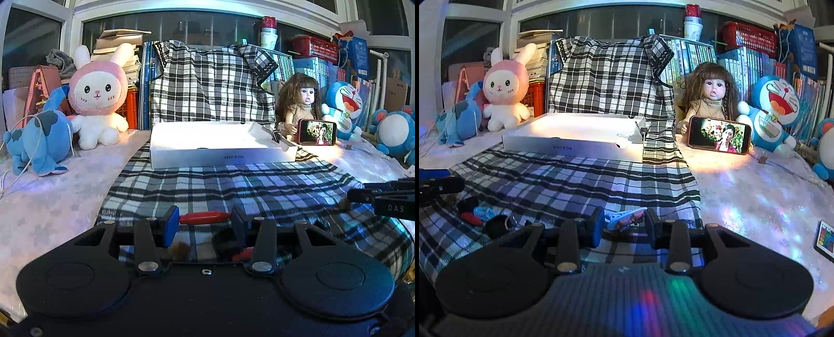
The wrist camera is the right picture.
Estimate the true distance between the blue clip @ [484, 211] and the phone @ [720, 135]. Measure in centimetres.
roughly 48.7cm

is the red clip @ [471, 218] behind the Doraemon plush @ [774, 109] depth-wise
no

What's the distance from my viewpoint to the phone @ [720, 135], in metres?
roughly 0.427m

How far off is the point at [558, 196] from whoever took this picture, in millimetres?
roughly 238mm

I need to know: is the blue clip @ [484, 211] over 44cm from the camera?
no

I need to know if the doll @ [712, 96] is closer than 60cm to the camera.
yes

